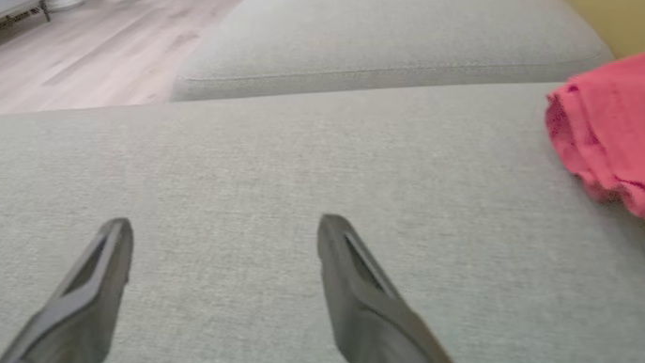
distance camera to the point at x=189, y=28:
216.3 cm.
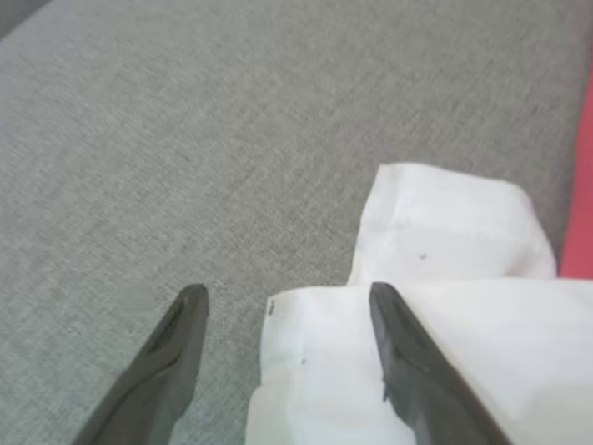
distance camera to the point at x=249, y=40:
16.6 cm.
